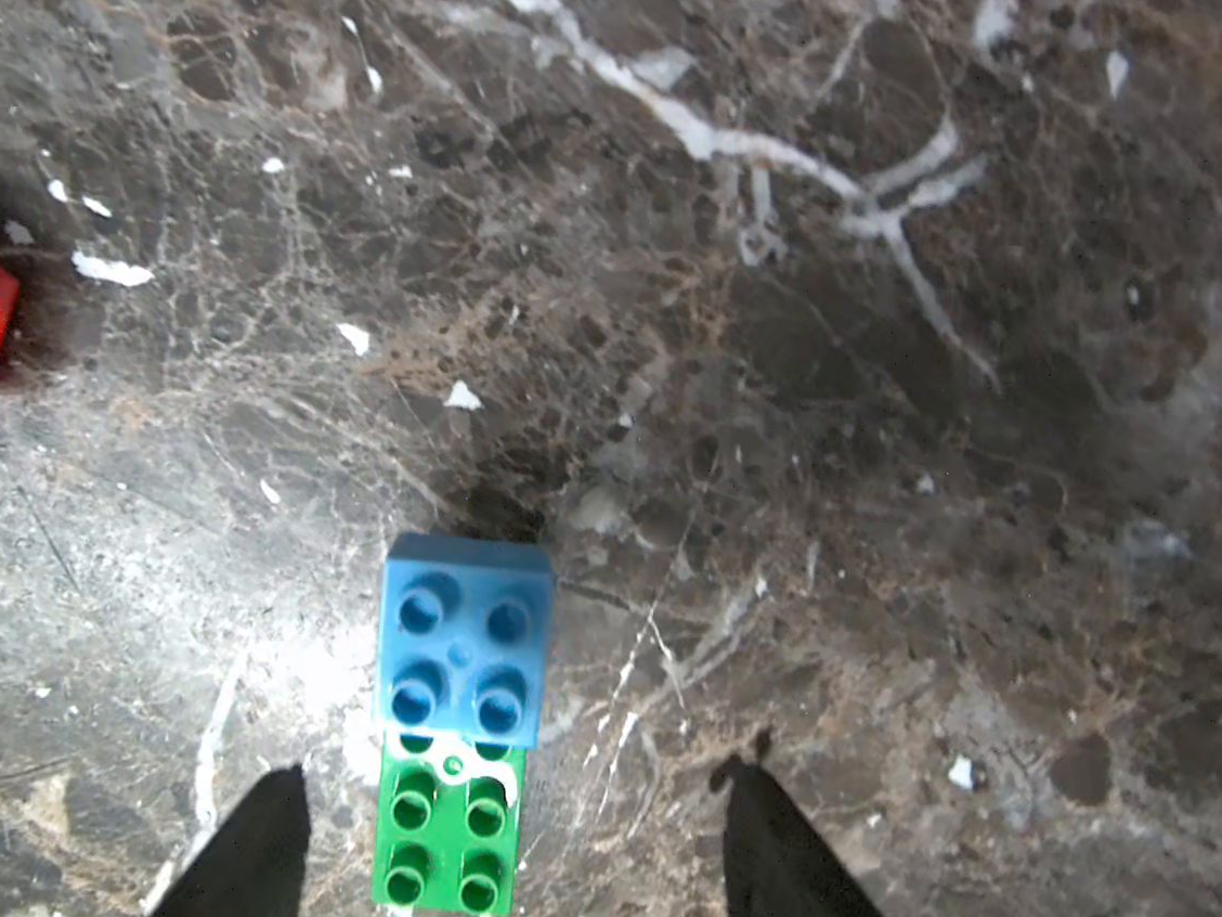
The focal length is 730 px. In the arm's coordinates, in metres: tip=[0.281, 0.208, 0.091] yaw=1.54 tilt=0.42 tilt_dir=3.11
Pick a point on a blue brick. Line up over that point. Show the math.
Blue brick: pixel (466, 638)
Where the gripper would land: (508, 673)
Error right in the image ≈ -0.008 m
Error up in the image ≈ 0.006 m
Image right, in the arm's axes = (cos(yaw), sin(yaw)) = (cos(1.54), sin(1.54)) = (0.031, 1.000)
Image up, in the arm's axes = (-sin(yaw), cos(yaw)) = (-1.000, 0.031)
Move = error right × image right + error up × image up = -0.008 × (0.031, 1.000) + 0.006 × (-1.000, 0.031) = (-0.006, -0.008) m
Target = tip + move = (0.281, 0.208) + (-0.006, -0.008) = (0.275, 0.200) m
Length of the move = √((-0.006)² + (-0.008)²) = 0.010 m
Lined up to begin with (within 0.02 m)? 0.010 < 0.02, so yes
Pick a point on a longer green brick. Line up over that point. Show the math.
Longer green brick: pixel (449, 836)
Where the gripper would land: (508, 673)
Error right in the image ≈ -0.013 m
Error up in the image ≈ -0.040 m
Image right, in the arm's axes = (cos(yaw), sin(yaw)) = (cos(1.54), sin(1.54)) = (0.031, 1.000)
Image up, in the arm's axes = (-sin(yaw), cos(yaw)) = (-1.000, 0.031)
Move = error right × image right + error up × image up = -0.013 × (0.031, 1.000) + (-0.040) × (-1.000, 0.031) = (0.040, -0.014) m
Target = tip + move = (0.281, 0.208) + (0.040, -0.014) = (0.321, 0.194) m
Length of the move = √(0.040² + (-0.014)²) = 0.042 m
Lined up to begin with (within 0.02 m)? 0.042 ≥ 0.02, so no
